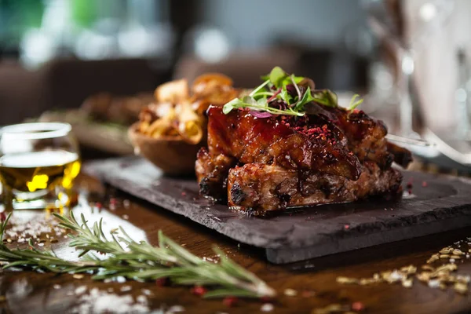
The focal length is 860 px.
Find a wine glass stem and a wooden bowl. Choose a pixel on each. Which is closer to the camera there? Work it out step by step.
Wine glass stem: at (405, 93), depth ~ 94.8 cm
Wooden bowl: at (166, 151), depth ~ 74.6 cm
Depths: 74.6 < 94.8
Closer: wooden bowl
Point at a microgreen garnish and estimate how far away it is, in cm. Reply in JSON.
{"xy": [283, 96], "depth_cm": 64.4}
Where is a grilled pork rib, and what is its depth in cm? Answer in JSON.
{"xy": [296, 159], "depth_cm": 62.1}
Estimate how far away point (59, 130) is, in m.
0.749
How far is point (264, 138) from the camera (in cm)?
62.7
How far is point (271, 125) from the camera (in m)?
0.630
